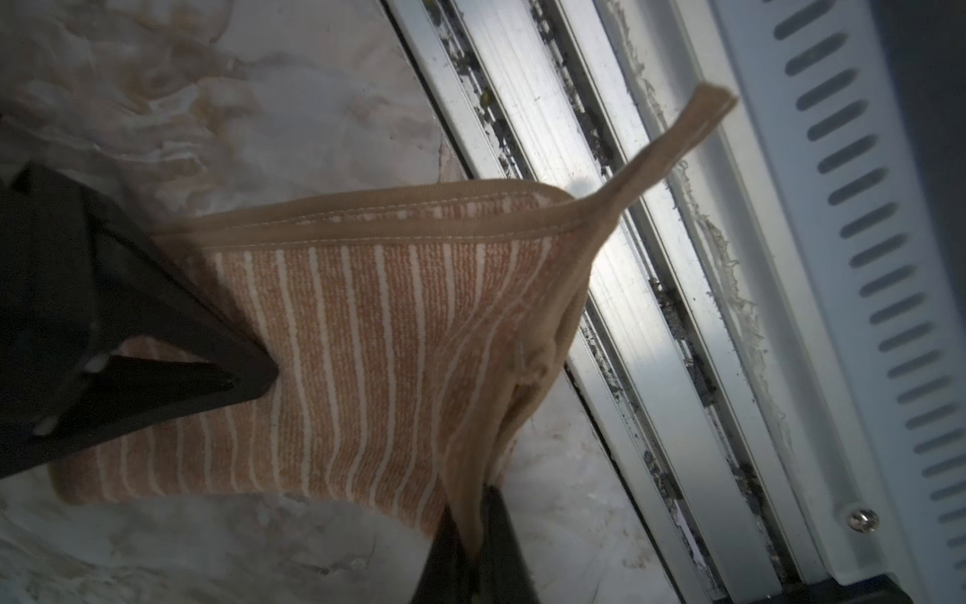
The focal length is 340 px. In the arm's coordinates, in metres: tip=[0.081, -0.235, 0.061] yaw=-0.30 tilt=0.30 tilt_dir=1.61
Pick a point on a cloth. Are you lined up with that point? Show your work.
Cloth: at (410, 296)
Where the gripper would land: (491, 410)
Gap right in the image: about -0.030 m
Gap up in the image: about 0.047 m
Image right, in the arm's axes = (cos(yaw), sin(yaw)) = (cos(-0.30), sin(-0.30)) = (0.955, -0.296)
Image up, in the arm's axes = (-sin(yaw), cos(yaw)) = (0.296, 0.955)
Move = gap right * image right + gap up * image up = -0.030 * (0.955, -0.296) + 0.047 * (0.296, 0.955) = (-0.015, 0.054) m
Target = tip + move = (0.081, -0.235) + (-0.015, 0.054) = (0.066, -0.181) m
Distance to move = sqrt((-0.015)^2 + 0.054^2) = 0.056 m
Lined up (within 0.02 m)? 0.056 >= 0.02, so no
